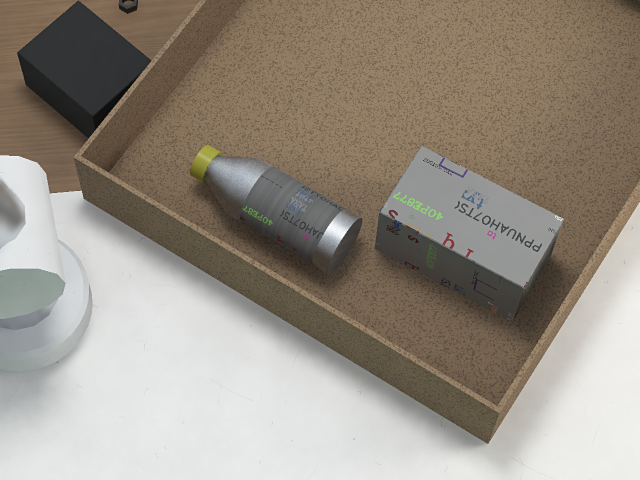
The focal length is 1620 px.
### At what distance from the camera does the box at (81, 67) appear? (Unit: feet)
That's 4.5 ft.

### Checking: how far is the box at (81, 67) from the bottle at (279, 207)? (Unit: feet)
About 0.7 ft.

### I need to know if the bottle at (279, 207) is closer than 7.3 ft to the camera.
yes

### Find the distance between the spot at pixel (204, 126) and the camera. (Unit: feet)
Approximately 4.6 ft.

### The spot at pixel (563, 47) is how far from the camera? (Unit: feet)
It's 4.8 ft away.

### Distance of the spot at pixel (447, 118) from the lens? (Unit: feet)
Approximately 4.7 ft.

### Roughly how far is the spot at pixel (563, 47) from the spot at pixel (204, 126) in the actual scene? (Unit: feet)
Estimated: 1.1 ft.

